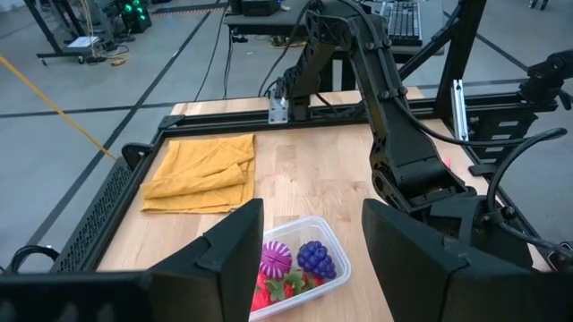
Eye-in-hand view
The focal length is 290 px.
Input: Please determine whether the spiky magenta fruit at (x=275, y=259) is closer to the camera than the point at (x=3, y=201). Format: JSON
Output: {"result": true}
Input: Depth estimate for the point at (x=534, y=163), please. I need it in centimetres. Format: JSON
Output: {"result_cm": 183.3}
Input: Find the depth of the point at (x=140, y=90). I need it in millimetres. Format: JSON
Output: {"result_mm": 3028}
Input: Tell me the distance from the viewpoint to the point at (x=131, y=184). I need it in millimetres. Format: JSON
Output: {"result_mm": 620}
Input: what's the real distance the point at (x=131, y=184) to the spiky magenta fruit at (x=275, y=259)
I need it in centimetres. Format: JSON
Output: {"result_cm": 38.5}
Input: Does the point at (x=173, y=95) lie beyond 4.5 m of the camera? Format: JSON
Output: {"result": false}
